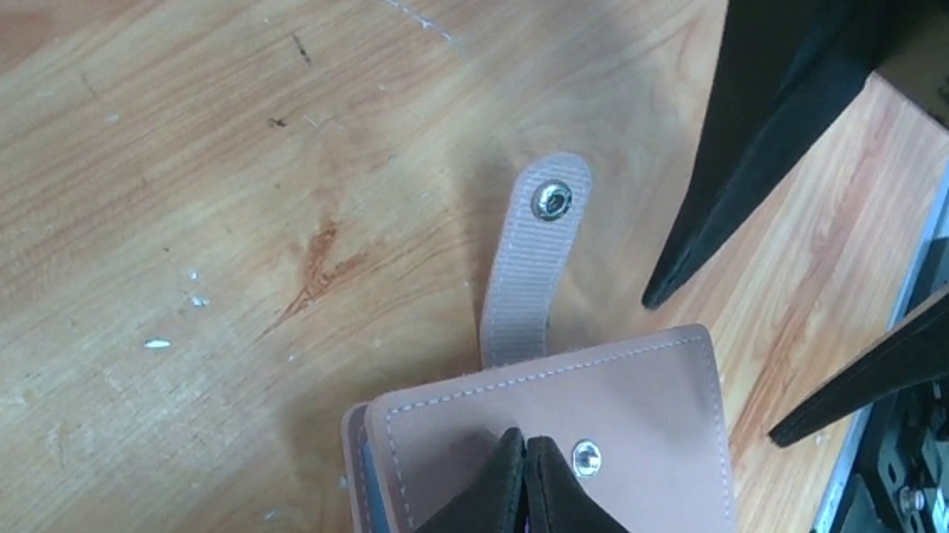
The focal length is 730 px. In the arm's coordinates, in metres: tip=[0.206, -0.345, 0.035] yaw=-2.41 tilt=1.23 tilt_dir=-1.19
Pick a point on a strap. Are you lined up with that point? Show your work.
Strap: pixel (545, 203)
Spot straight below the gripper: (446, 453)
Gap right in the picture ≈ 0.008 m
Gap up in the picture ≈ 0.056 m
Picture right, in the arm's axes = (cos(yaw), sin(yaw)) = (cos(-2.41), sin(-2.41)) = (-0.744, -0.668)
Picture up, in the arm's axes = (-sin(yaw), cos(yaw)) = (0.668, -0.744)
Move = gap right × picture right + gap up × picture up = 0.008 × (-0.744, -0.668) + 0.056 × (0.668, -0.744) = (0.031, -0.047) m
Target = tip + move = (0.206, -0.345) + (0.031, -0.047) = (0.237, -0.392) m
Length of the move = √(0.031² + (-0.047)²) = 0.056 m
Lined up (within 0.02 m)? 0.056 ≥ 0.02, so no
